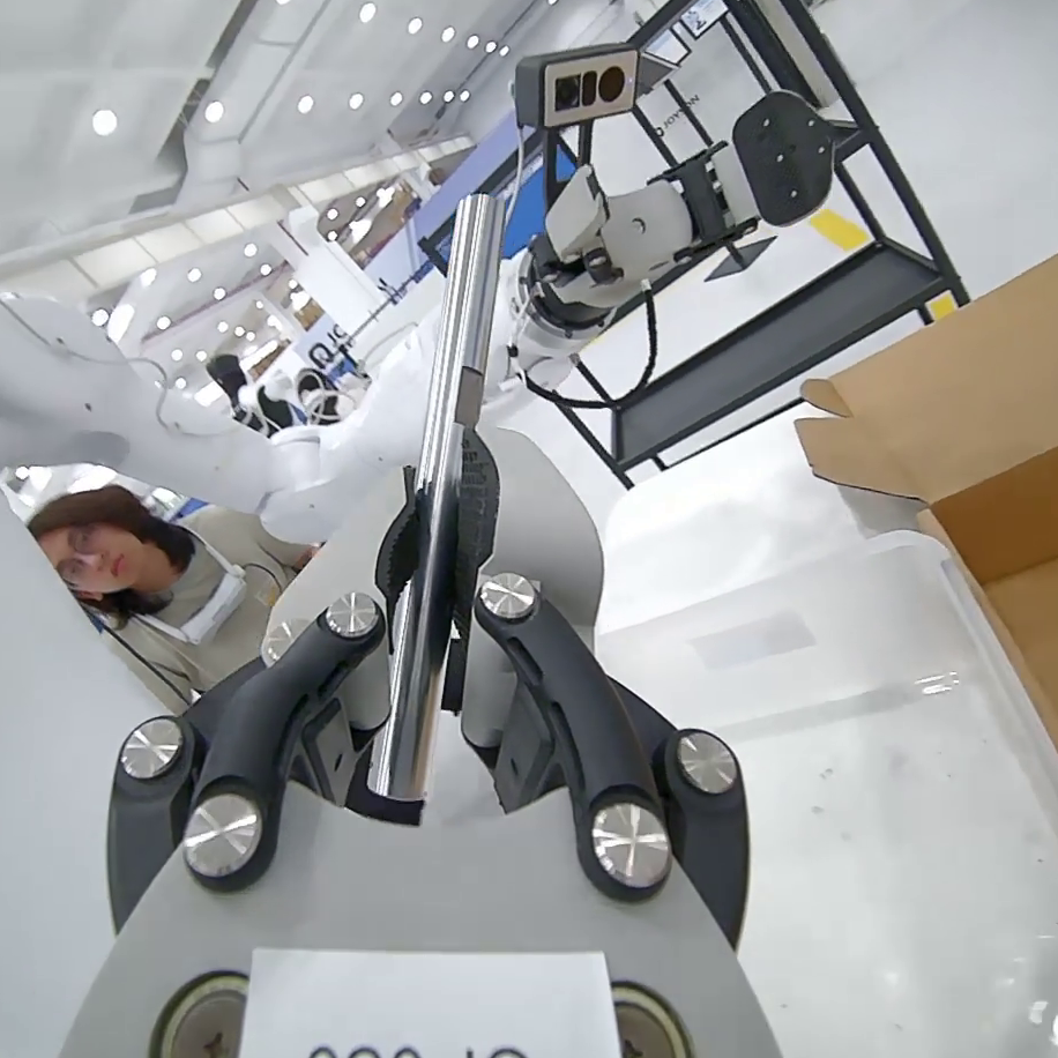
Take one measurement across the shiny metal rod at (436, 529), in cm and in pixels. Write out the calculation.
Real size ~ 13.7 cm
Edge pixels: (396, 798), (486, 195)
Apparent size = sqrt((486 - 396)**2 + (798 - 195)**2) = 610 px
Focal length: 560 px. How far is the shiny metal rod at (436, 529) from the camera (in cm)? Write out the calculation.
Depth = focal length * real size / apparent size = 560 * 13.7 / 610 = 12.6 cm
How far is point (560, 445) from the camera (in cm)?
277.4
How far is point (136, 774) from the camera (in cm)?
7.0
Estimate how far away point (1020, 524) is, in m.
0.277
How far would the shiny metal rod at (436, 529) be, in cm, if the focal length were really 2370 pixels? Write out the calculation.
Depth = focal length * real size / apparent size = 2370 * 13.7 / 610 = 53.2 cm
